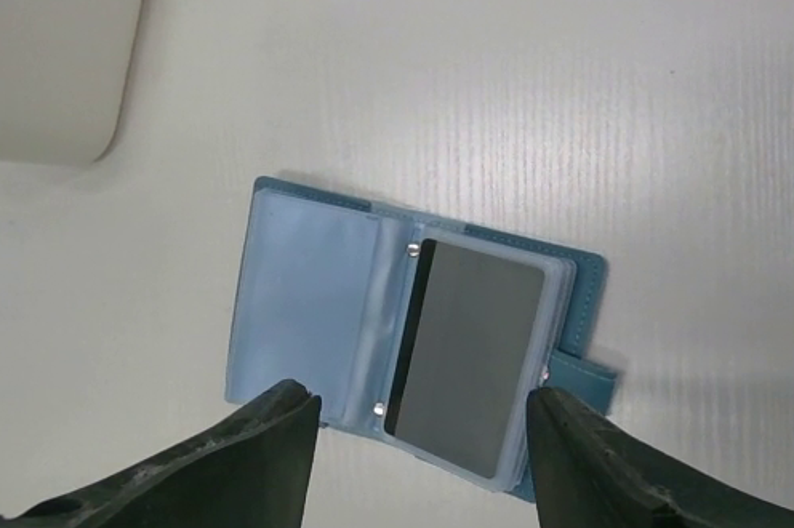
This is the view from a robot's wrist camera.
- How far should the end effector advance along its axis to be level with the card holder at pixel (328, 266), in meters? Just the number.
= 0.108
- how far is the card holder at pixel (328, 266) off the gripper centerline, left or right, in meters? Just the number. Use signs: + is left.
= 0.041
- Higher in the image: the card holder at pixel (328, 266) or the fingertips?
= the card holder at pixel (328, 266)
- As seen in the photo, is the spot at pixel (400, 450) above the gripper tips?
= no
